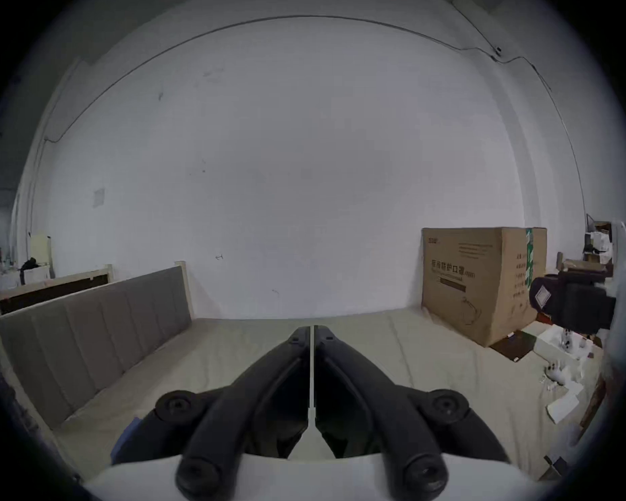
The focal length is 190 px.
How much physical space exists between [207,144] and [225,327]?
1135 millimetres

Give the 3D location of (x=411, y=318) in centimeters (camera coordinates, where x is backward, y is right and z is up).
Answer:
(-92.9, 54.2, -37.8)

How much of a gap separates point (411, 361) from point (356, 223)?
748 millimetres

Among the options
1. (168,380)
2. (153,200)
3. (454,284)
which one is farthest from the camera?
(153,200)

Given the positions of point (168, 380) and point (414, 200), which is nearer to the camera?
point (168, 380)

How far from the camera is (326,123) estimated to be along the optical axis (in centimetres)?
98.8

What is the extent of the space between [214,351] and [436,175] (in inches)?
62.56

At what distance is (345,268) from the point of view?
107.6 cm

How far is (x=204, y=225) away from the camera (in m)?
1.036

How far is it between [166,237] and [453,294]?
1737 mm

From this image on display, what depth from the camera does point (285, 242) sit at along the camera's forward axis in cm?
105.5

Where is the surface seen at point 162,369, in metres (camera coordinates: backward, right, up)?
(-0.503, -0.591, -0.474)

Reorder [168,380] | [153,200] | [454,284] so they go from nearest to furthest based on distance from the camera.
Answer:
1. [168,380]
2. [454,284]
3. [153,200]

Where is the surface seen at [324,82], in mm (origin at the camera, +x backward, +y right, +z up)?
(-950, 80, 1109)

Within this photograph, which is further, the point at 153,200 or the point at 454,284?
the point at 153,200

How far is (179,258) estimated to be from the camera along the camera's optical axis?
3.445 ft

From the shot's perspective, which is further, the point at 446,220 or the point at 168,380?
the point at 446,220

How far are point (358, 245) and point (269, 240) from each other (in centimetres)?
49.6

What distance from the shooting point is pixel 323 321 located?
102.3cm

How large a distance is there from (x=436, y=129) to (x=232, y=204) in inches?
57.71

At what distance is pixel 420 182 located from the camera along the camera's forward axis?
103.2 cm

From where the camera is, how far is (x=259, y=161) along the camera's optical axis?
1.008m

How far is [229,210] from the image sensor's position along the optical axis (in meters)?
1.032
